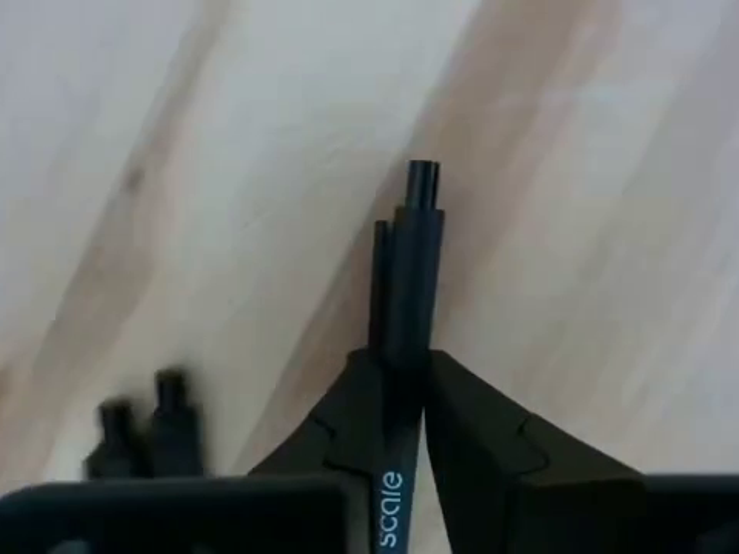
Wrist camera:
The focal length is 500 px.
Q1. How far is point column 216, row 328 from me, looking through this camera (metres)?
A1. 0.093 metres.

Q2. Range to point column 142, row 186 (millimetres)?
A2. 87 millimetres.

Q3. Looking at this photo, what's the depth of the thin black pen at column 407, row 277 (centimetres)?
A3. 9.0 centimetres.

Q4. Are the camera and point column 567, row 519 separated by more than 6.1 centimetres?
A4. No.

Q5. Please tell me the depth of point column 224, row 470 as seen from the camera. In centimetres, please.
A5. 9.8 centimetres.

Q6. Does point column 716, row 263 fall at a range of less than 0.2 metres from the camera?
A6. Yes.

